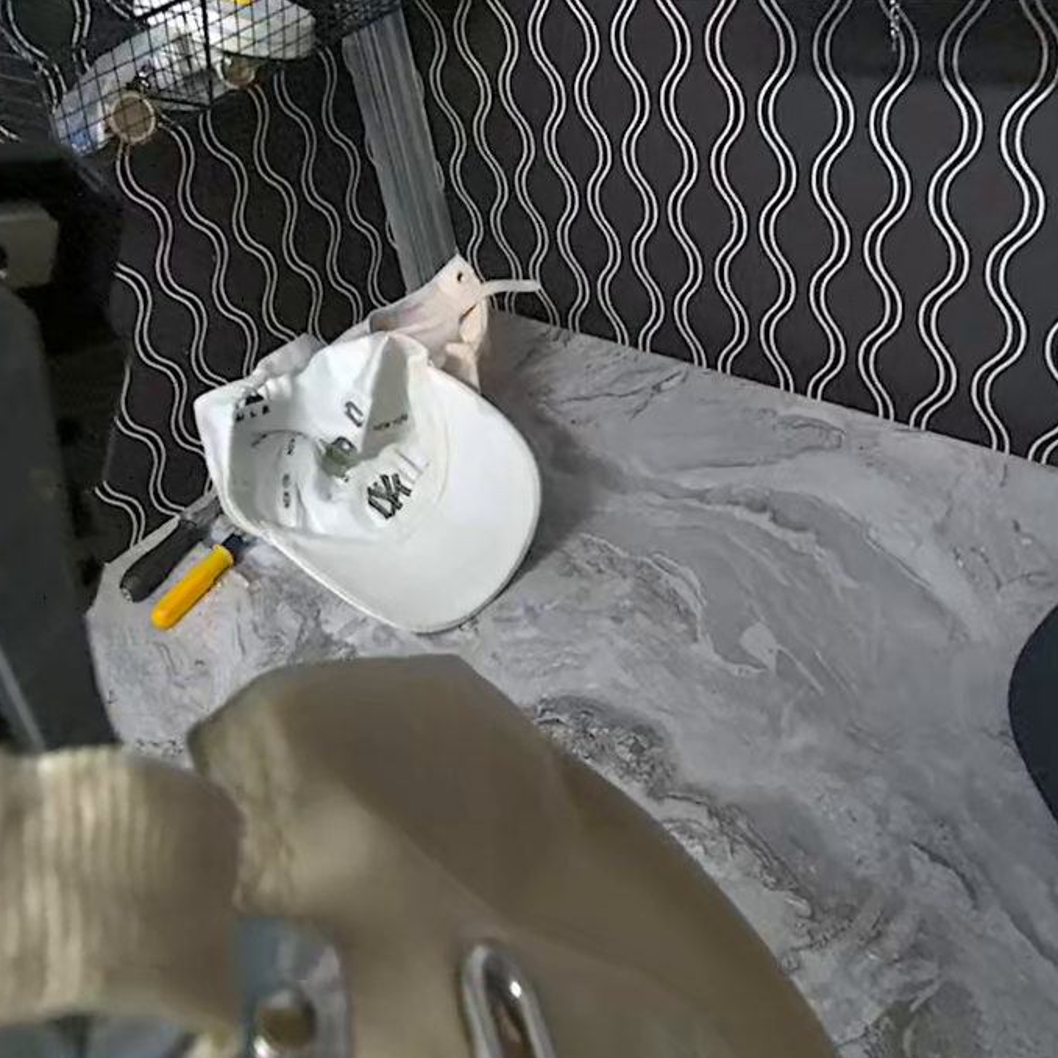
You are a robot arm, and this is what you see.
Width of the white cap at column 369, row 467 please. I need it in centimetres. Something like 16.7 cm.
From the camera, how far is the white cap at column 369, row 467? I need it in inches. Close to 30.8 in.
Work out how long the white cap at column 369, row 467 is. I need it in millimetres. I'd guess 240 mm.
